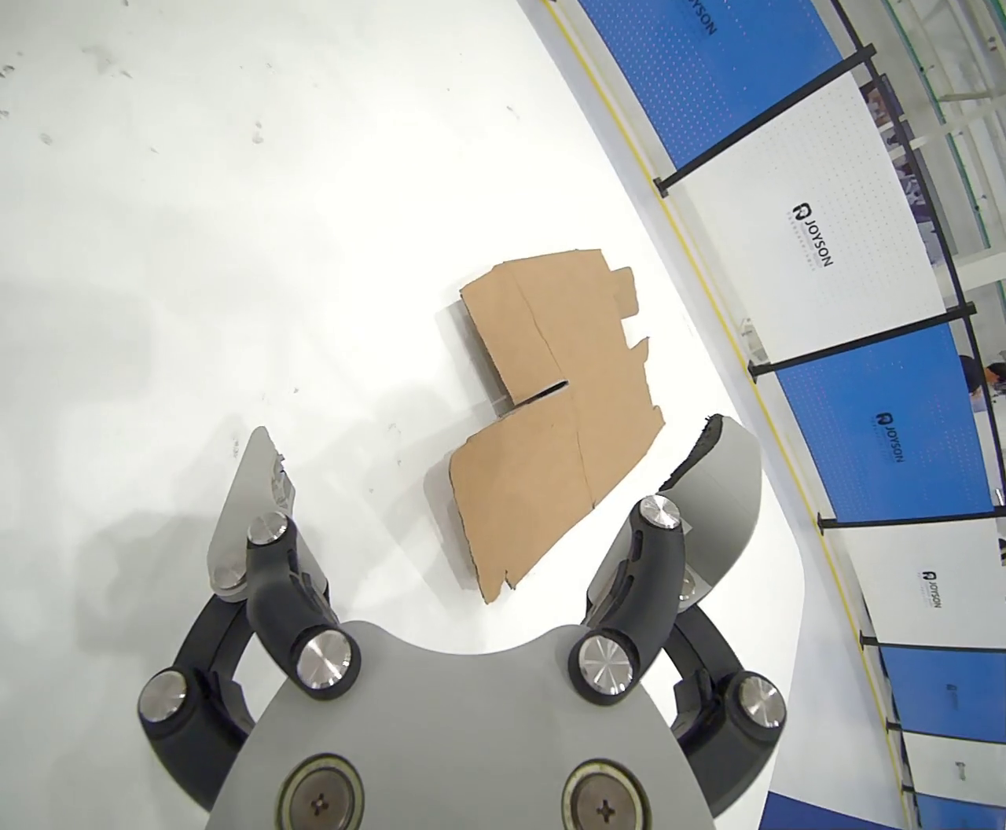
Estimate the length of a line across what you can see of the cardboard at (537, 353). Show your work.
True size ≈ 16.2 cm
Edge pixels: (519, 260), (572, 526)
Size in pixels = √((572 − 519)² + (526 − 260)²) = 271 px
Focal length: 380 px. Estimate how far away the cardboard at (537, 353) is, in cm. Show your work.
Depth = focal length × true size / size in pixels = 380 × 16.2 / 271 = 22.7 cm
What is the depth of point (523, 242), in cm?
27.0
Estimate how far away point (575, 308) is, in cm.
24.8
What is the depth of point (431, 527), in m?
0.176
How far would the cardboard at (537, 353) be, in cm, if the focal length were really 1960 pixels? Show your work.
Depth = focal length × true size / size in pixels = 1960 × 16.2 / 271 = 117.2 cm
